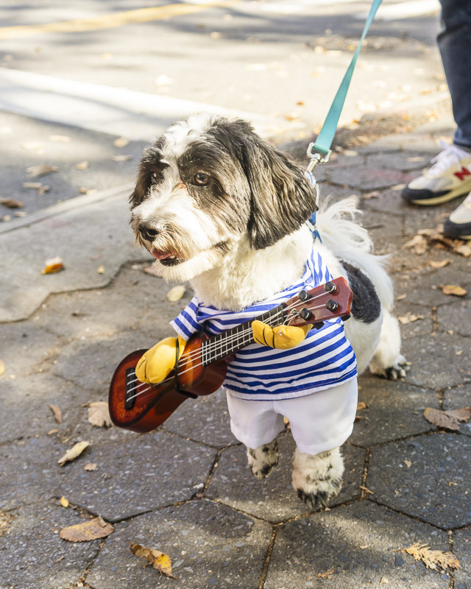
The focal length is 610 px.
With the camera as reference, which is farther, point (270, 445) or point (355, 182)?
point (355, 182)

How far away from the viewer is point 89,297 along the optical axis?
3.70m

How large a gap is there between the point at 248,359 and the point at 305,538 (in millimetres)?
655

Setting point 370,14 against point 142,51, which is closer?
point 370,14

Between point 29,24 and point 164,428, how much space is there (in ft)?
34.7

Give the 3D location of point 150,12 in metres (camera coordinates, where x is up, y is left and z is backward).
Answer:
(5.61, 1.69, -12.19)

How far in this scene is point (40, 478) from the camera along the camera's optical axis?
97.1 inches

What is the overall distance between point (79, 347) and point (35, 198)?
204cm

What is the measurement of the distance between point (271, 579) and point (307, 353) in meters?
0.73

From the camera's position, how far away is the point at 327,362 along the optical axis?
1.92 metres

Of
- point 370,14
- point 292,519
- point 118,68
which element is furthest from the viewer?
point 118,68

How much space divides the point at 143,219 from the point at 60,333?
5.76 feet

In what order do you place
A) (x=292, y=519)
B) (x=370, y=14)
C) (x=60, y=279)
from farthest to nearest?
(x=60, y=279) → (x=370, y=14) → (x=292, y=519)

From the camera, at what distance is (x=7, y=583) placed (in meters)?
2.01

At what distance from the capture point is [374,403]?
2703 mm

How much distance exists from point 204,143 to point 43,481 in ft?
4.94

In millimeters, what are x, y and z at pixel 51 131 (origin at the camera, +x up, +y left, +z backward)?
(1613, 1825, -6055)

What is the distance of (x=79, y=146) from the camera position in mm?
5750

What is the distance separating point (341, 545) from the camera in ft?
6.68

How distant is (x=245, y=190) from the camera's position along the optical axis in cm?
187

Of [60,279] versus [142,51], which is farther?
[142,51]

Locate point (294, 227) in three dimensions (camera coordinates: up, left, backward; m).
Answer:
(0.21, -0.18, -1.89)

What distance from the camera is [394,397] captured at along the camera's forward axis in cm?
273
